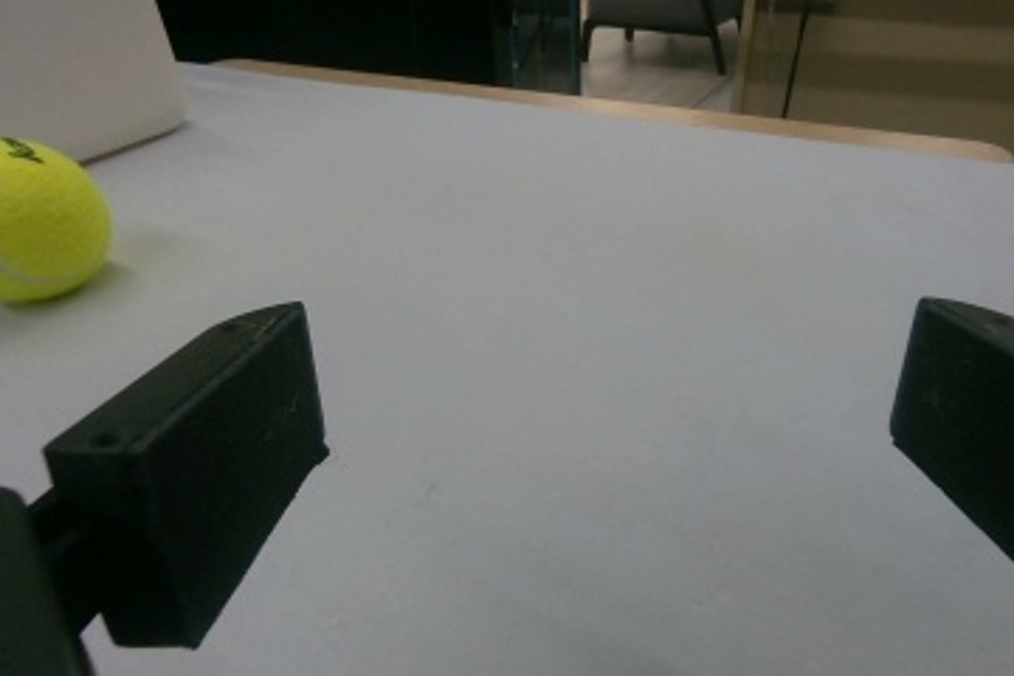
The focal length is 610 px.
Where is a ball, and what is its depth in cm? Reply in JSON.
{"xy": [32, 218], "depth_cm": 23.4}
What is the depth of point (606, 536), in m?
0.16
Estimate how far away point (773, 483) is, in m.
0.17
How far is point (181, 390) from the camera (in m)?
0.07
